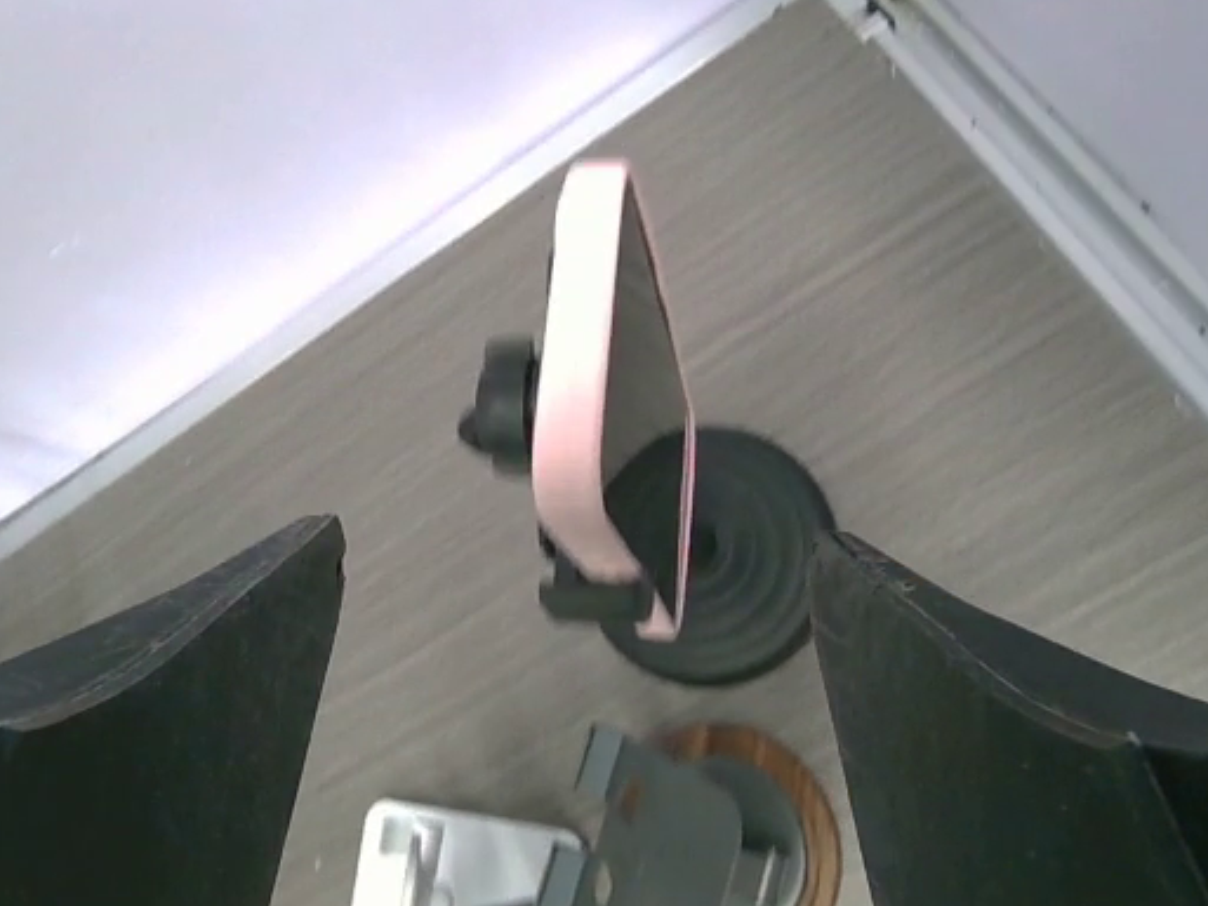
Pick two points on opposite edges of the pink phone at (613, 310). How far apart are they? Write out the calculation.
Real span ~ 8.6 cm
Endpoints: (613, 161), (613, 582)
Apparent span = 582 - 161 = 421 px
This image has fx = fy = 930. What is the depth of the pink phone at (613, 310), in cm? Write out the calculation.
Distance = focal length * real span / apparent span = 930 * 8.6 / 421 = 19.0 cm
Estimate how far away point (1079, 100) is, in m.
0.391
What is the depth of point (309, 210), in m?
0.503
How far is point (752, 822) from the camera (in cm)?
34.7
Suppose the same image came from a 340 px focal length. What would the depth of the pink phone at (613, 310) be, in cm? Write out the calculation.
Distance = focal length * real span / apparent span = 340 * 8.6 / 421 = 6.9 cm
